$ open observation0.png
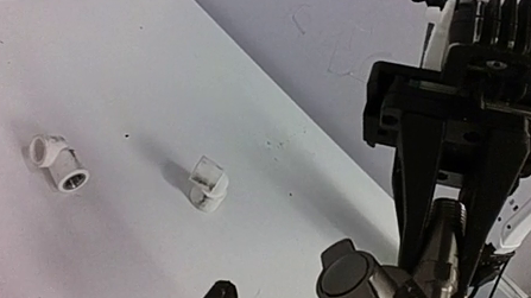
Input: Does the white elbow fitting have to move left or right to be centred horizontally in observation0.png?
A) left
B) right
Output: B) right
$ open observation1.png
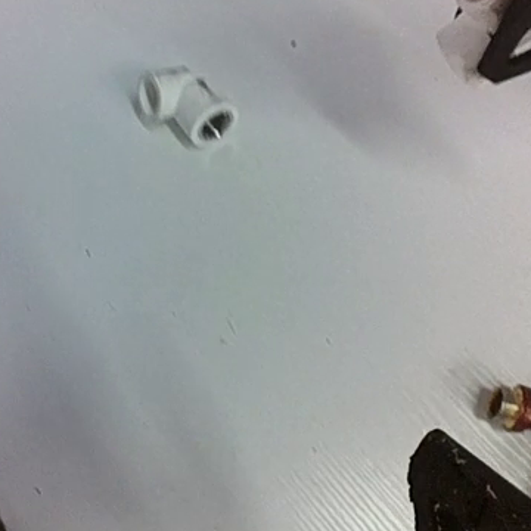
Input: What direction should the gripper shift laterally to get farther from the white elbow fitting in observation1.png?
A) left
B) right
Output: B) right
